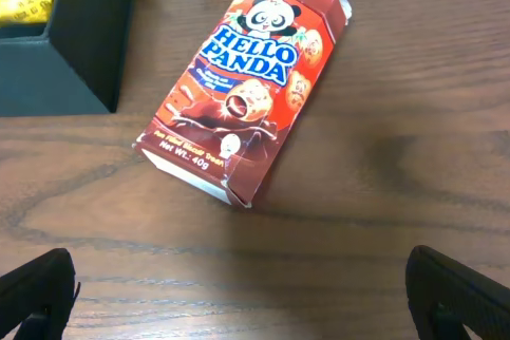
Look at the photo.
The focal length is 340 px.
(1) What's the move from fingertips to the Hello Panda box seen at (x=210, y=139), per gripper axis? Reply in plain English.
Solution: 1 centimeter left, 0 centimeters up and 9 centimeters forward from the fingertips.
